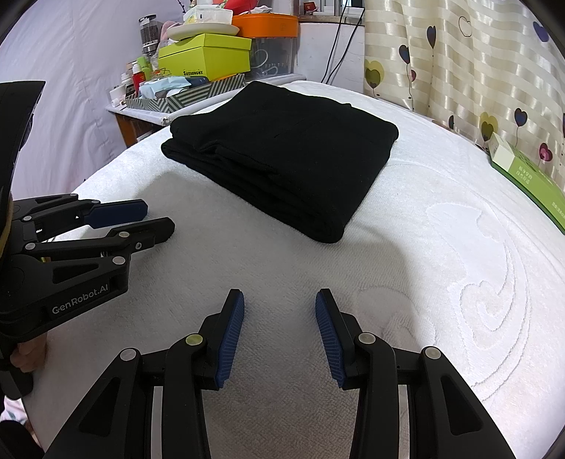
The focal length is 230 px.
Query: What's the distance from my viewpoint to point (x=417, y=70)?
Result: 37.6 cm.
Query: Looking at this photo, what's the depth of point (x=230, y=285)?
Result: 13.0 cm.
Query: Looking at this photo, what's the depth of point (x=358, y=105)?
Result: 35.8 cm.
